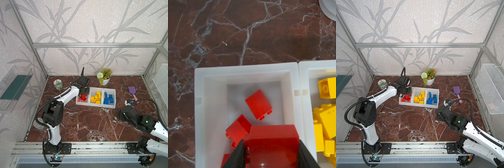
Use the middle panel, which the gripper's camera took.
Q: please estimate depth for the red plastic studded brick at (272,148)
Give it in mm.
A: 79 mm
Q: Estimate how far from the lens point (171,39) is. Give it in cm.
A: 23.4 cm
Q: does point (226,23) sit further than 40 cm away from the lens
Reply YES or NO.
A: NO
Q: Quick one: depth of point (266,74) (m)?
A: 0.136 m
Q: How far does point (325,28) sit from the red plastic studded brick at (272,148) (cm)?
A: 23.7 cm
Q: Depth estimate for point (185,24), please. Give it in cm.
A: 23.4 cm
